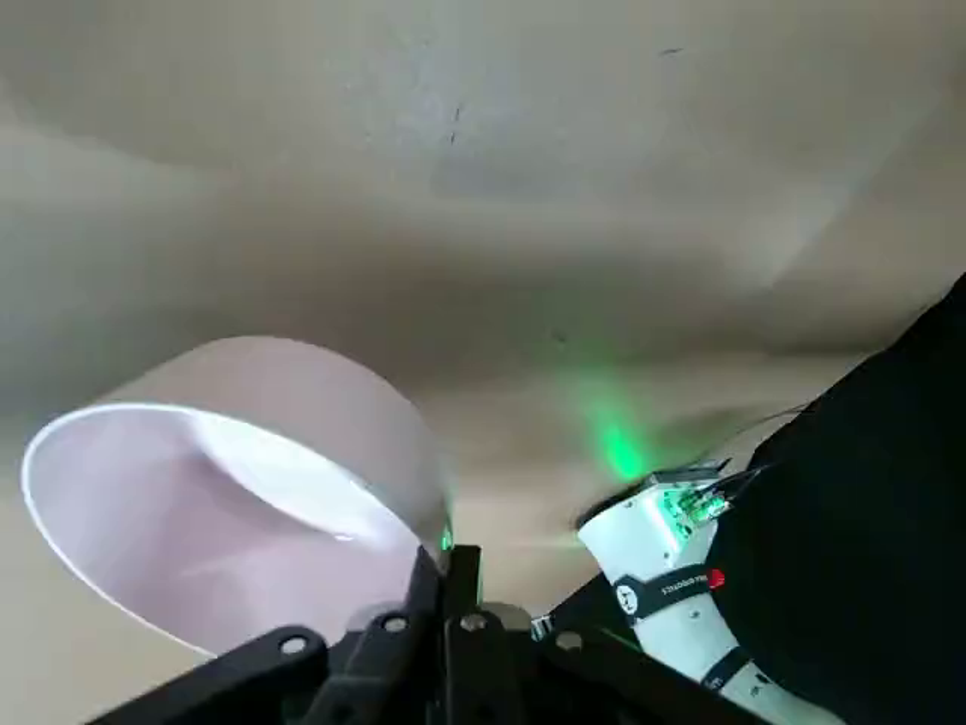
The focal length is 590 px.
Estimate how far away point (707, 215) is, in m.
0.367
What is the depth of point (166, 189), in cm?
23.5
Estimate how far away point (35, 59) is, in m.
0.186
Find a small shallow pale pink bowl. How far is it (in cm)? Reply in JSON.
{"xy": [246, 491], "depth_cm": 22.0}
